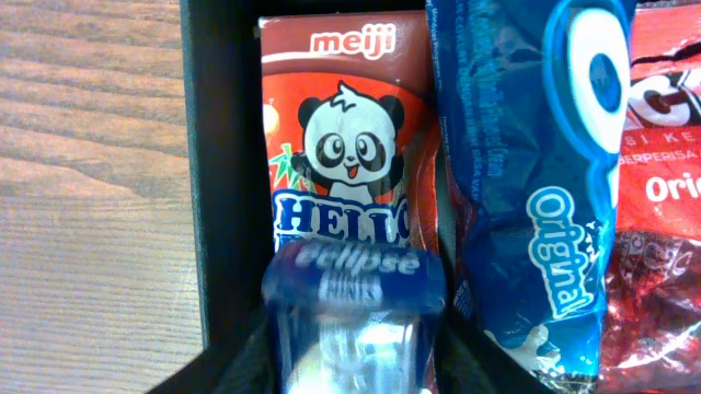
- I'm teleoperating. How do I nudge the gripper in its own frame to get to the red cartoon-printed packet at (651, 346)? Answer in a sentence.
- The fingertips need to go 9.3 centimetres to the right, 1.7 centimetres down and 0.7 centimetres forward.
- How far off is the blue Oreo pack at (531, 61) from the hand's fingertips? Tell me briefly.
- Approximately 7.5 centimetres.
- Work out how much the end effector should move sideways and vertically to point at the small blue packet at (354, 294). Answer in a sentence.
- Go 0.1 centimetres to the right and 2.1 centimetres up.
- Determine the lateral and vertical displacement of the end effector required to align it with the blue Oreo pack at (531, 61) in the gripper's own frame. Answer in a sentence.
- The sideways and vertical offset from the gripper's axis to the blue Oreo pack at (531, 61) is 3.7 centimetres to the right and 6.5 centimetres up.
